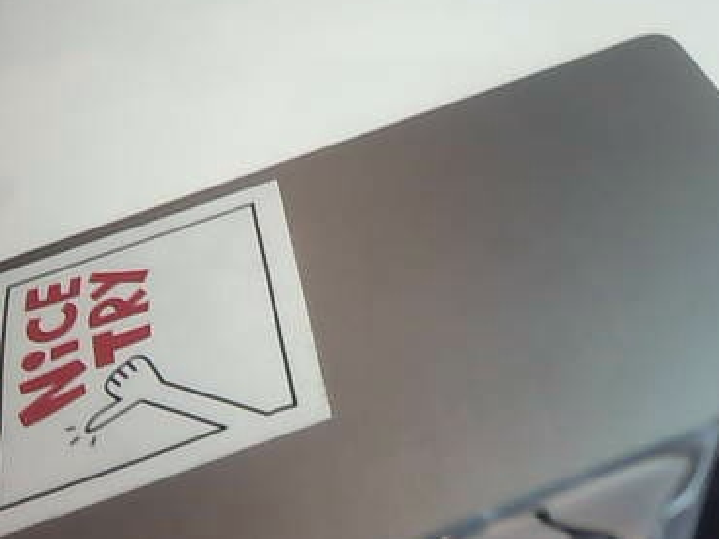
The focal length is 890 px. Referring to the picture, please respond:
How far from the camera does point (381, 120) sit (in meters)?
0.291

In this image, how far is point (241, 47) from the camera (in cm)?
33.9

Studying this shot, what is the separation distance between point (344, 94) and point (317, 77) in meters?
0.016

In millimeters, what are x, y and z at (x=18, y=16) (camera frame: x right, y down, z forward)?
(-144, -108, 398)

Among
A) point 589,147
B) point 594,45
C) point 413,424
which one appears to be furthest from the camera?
point 594,45

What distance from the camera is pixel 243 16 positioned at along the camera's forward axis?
35.3cm

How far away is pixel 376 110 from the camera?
0.296 metres

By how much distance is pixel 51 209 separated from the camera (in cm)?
30.6

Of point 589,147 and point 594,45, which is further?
point 594,45

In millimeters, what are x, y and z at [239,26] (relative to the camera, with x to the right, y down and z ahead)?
(-45, -93, 348)

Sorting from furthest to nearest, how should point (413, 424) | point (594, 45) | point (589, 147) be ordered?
point (594, 45)
point (589, 147)
point (413, 424)

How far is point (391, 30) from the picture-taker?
32.1cm

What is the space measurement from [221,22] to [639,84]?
6.75 inches

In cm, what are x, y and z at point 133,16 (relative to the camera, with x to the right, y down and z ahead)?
(-9.1, -10.2, 37.4)

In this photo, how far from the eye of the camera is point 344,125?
0.295 meters

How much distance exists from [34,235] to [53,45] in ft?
0.366

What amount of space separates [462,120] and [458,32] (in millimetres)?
55

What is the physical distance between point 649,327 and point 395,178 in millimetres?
90

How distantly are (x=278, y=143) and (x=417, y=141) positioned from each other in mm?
53

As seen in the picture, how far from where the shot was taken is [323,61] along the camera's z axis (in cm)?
32.0

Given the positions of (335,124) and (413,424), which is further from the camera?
(335,124)

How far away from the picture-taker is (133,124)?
327mm
